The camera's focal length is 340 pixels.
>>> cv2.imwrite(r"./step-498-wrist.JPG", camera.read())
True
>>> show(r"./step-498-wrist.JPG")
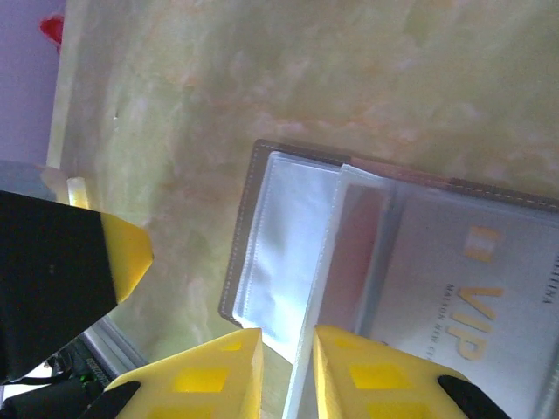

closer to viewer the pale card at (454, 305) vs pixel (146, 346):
the pale card at (454, 305)
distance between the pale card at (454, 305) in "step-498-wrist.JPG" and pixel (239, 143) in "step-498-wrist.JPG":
14.1 centimetres
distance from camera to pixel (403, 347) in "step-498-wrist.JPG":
12.9 centimetres
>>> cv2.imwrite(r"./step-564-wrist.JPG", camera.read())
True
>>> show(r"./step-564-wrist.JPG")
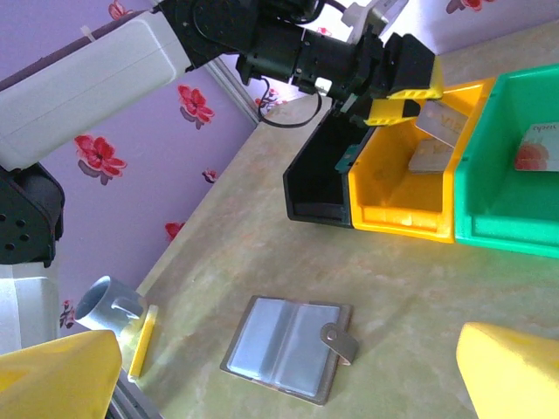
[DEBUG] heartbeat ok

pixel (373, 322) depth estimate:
34.6 centimetres
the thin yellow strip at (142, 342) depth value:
55.6 centimetres
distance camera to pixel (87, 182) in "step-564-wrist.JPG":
72.7 centimetres
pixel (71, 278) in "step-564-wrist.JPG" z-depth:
70.9 centimetres
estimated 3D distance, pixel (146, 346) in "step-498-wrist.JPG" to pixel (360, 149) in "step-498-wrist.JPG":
22.5 centimetres
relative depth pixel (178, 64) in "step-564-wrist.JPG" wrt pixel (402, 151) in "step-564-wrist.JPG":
-15.3 centimetres
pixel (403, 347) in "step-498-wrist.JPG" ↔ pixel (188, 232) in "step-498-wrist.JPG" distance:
15.7 centimetres
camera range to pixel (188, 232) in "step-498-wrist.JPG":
23.3 centimetres
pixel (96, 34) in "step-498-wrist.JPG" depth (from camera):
34.7 centimetres
